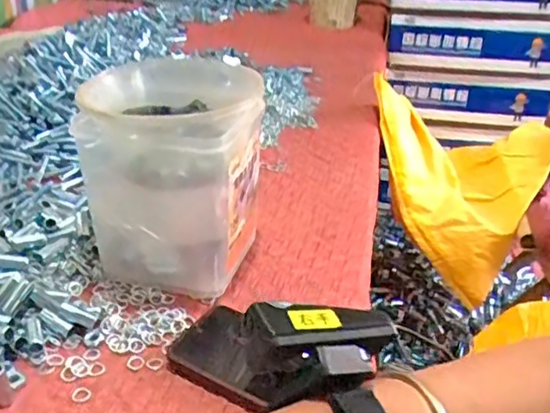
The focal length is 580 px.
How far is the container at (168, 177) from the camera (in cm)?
57.5
